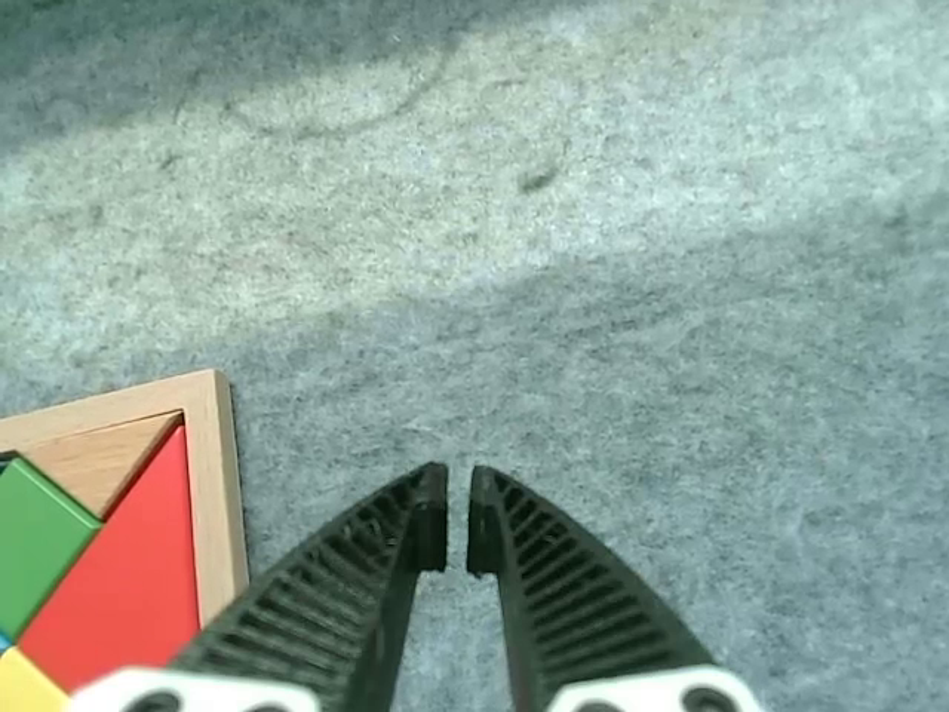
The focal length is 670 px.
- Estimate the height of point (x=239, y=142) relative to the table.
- About 0.0 centimeters.
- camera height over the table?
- About 17.7 centimeters.
